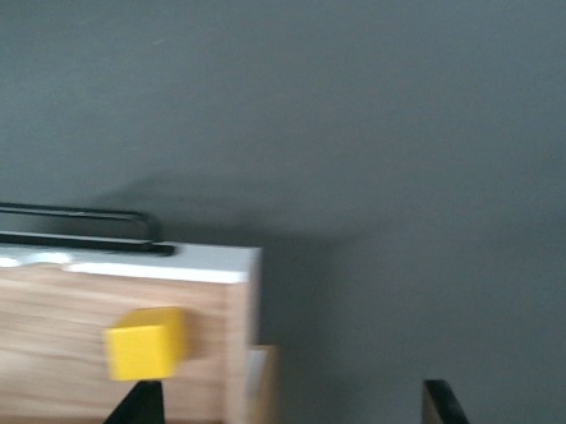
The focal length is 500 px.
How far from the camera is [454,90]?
1.689ft

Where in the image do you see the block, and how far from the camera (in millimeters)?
[146, 342], 428 millimeters

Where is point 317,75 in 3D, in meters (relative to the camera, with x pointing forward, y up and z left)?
(0.523, 0.143, -0.037)

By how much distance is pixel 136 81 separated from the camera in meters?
0.54

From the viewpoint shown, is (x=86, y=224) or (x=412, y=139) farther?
(x=86, y=224)

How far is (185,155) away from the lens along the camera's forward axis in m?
0.55

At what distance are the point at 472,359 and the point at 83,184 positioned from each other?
0.50m

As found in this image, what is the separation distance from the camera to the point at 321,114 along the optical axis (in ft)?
1.74

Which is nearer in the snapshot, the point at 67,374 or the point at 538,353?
the point at 67,374

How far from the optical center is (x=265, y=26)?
515 millimetres

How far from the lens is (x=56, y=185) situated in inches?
22.47

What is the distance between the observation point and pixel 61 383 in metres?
0.49

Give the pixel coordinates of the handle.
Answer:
(56, 227)

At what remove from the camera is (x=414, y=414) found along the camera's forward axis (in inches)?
23.90

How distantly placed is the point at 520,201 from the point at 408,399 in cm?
27.8

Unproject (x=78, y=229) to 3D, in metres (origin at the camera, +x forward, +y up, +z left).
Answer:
(0.578, -0.020, 0.232)

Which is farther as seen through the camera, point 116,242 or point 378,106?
point 378,106

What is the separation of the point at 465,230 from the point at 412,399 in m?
0.23

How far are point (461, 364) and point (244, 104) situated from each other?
1.319 ft
